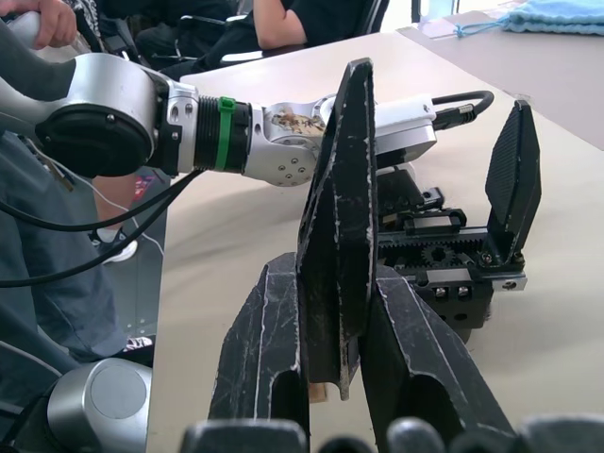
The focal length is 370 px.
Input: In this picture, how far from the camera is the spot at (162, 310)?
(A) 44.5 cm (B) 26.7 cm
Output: (B) 26.7 cm
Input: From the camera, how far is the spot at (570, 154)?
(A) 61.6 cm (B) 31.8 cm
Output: (B) 31.8 cm
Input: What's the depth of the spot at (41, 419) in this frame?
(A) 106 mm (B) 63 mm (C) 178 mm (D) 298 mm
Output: (D) 298 mm
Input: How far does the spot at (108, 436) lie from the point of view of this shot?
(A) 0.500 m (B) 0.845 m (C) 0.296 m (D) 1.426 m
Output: (C) 0.296 m
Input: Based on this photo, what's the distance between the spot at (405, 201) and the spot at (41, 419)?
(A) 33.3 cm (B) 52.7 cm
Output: (A) 33.3 cm
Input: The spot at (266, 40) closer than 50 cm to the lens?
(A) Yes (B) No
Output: (B) No
